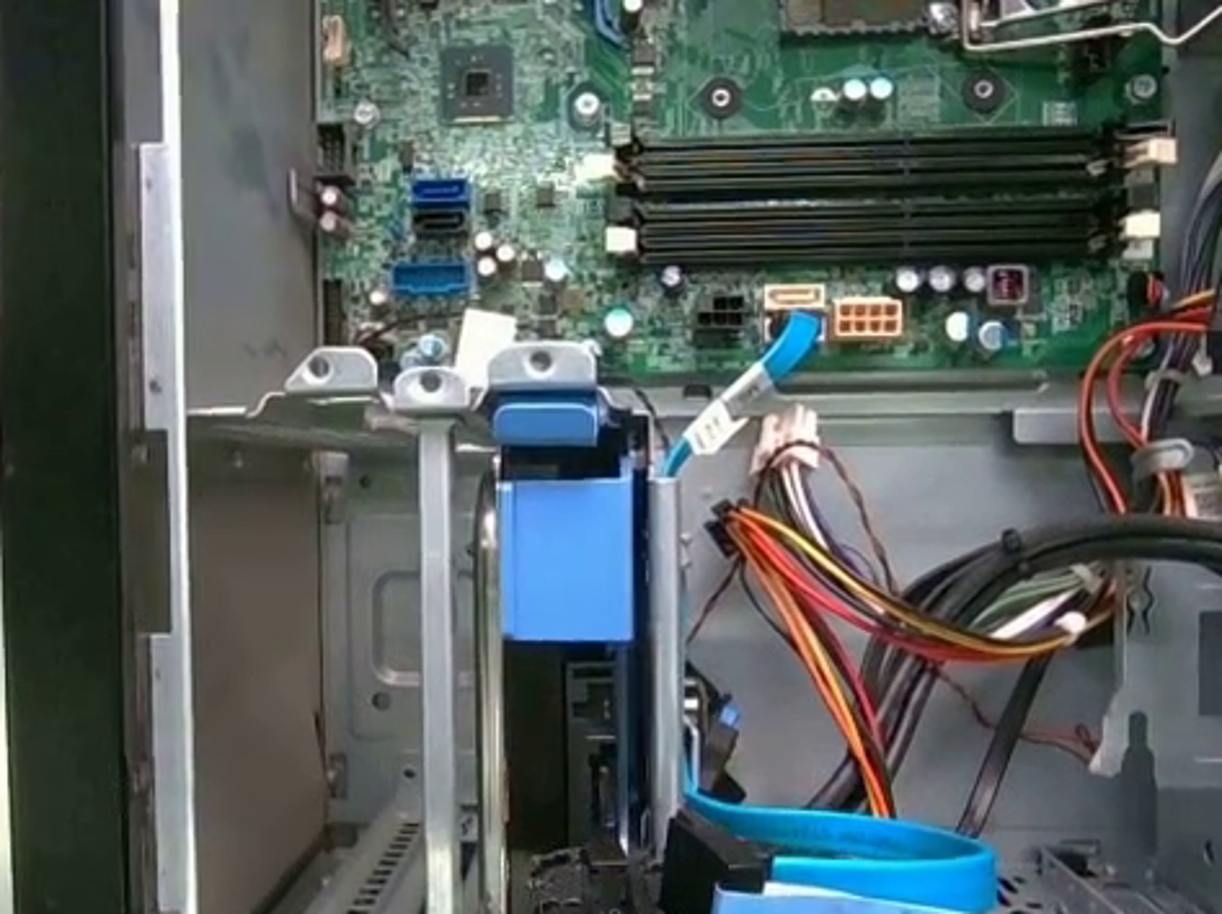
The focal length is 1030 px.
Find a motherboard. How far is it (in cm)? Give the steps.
Location: (642, 122)
Edge pixels: (319, 135), (1156, 135)
Size in pixels = 1156 − 319 = 837 px
Real size ≈ 23.5 cm
Depth = focal length × real size / size in pixels = 1030 × 23.5 / 837 = 28.9 cm
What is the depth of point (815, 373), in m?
0.30
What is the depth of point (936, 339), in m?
0.29
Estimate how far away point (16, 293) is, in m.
0.15
